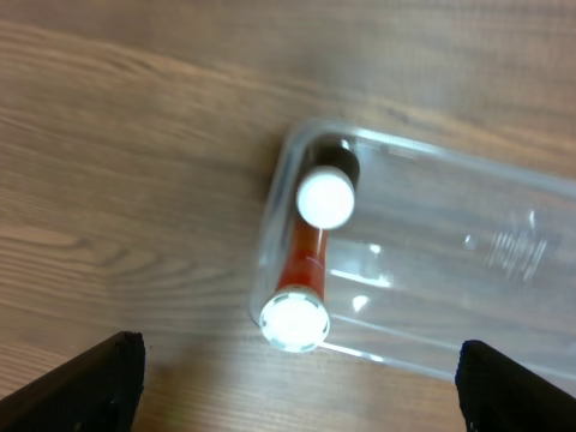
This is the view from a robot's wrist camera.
my fingertips and the container at (493, 252), less than 70 cm apart?
Answer: Yep.
I need to know whether the white cap at (325, 190) is less than 22 cm from the hand's fingertips.
Answer: Yep.
